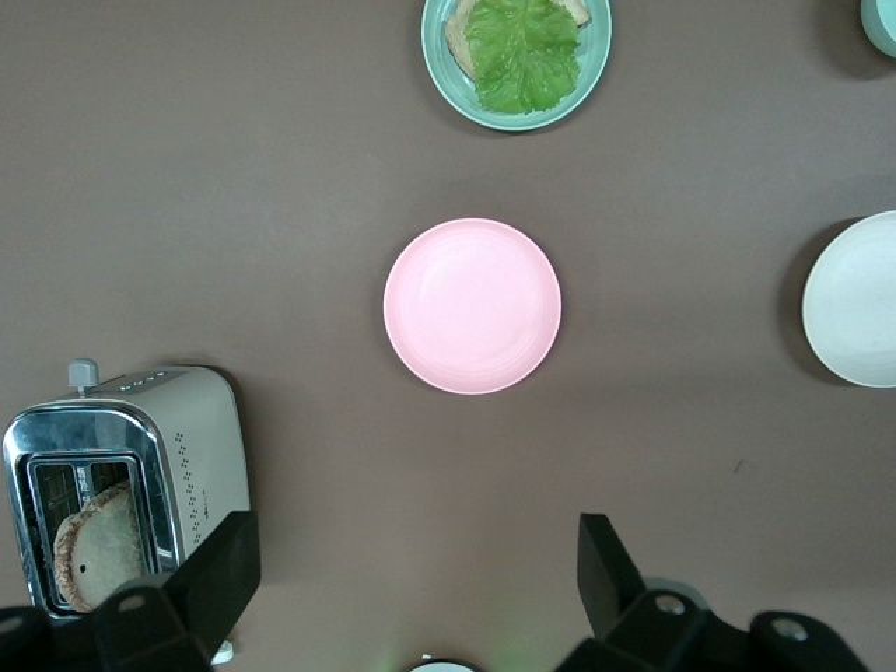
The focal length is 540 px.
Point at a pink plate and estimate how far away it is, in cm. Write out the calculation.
Pixel: (471, 304)
Endpoints: (410, 244), (534, 368)
Size in the image = sqrt((534 - 410)^2 + (368 - 244)^2) = 175 px
Real size: about 19.9 cm
Depth = focal length * real size / size in the image = 540 * 19.9 / 175 = 61.4 cm
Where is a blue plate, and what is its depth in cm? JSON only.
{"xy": [592, 52], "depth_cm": 57.1}
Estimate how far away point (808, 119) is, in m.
0.590
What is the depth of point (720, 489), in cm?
66.0
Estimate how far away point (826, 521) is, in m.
0.662
